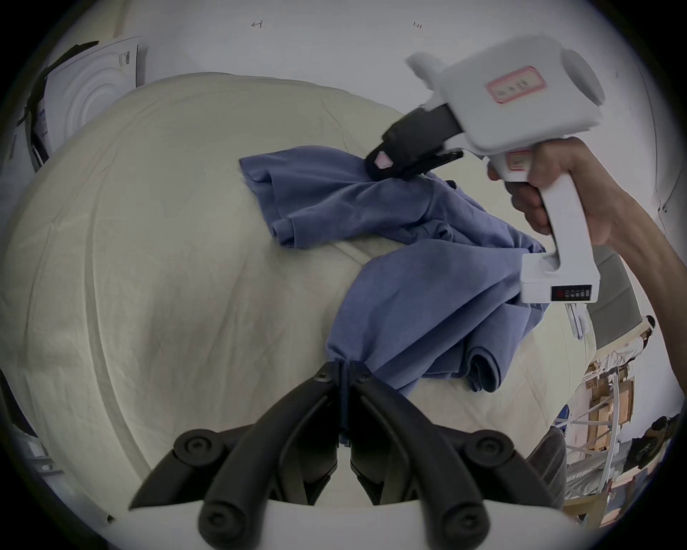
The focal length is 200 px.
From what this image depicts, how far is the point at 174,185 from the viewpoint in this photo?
0.139 metres

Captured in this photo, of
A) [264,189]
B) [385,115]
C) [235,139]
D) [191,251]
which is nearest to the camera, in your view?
[191,251]

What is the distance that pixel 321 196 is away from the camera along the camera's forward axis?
6.86 inches

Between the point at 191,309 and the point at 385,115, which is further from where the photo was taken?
the point at 385,115

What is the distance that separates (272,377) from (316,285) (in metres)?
0.070

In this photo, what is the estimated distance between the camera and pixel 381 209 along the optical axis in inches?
6.58

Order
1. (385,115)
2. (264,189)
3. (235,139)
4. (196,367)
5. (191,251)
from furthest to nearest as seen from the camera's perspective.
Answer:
(385,115)
(235,139)
(264,189)
(191,251)
(196,367)

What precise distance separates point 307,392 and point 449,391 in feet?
0.456

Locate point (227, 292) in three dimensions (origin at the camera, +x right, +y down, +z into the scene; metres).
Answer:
(-0.076, 0.011, 0.119)

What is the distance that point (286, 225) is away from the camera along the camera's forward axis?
144 mm

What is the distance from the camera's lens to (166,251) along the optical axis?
0.369 feet

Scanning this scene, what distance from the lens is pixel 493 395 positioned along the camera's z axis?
0.150 m

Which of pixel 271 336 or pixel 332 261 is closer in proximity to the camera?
pixel 271 336

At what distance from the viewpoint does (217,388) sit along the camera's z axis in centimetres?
9.1

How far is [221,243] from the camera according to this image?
132 mm

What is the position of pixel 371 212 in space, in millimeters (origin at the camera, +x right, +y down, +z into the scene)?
(23, -53, 165)

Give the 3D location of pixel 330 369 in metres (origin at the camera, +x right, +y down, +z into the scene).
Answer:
(-0.007, 0.047, 0.095)

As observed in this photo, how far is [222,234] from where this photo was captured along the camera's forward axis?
0.136m

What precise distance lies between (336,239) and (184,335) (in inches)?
5.19

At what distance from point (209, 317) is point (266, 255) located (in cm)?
6.0

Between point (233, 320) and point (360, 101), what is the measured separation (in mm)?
780

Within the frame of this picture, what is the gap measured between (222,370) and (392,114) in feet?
2.746

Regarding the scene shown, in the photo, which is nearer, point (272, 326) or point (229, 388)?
point (229, 388)
